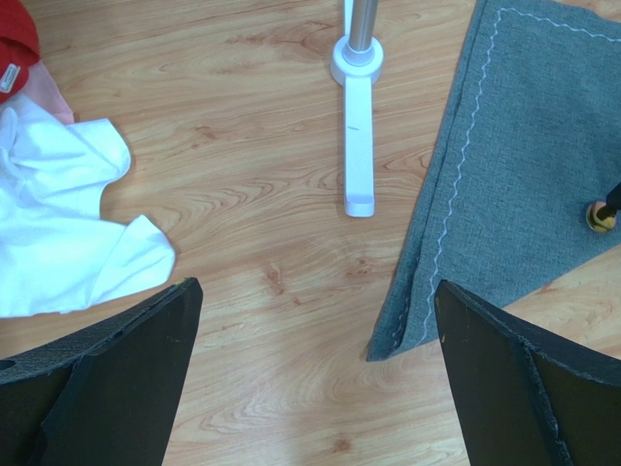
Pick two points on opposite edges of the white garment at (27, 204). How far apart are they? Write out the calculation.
Actual size: about 22.2 cm
Endpoints: (16, 94), (39, 312)
Size in the image = sqrt((39 - 16)^2 + (312 - 94)^2) = 219 px
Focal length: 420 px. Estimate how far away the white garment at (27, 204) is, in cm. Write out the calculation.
Distance from the camera = focal length * actual size / size in the image = 420 * 22.2 / 219 = 42.6 cm
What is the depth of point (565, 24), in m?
0.514
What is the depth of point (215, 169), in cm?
45.5
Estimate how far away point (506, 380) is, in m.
0.093
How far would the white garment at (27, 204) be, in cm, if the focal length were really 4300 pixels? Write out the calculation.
Distance from the camera = focal length * actual size / size in the image = 4300 * 22.2 / 219 = 435.9 cm
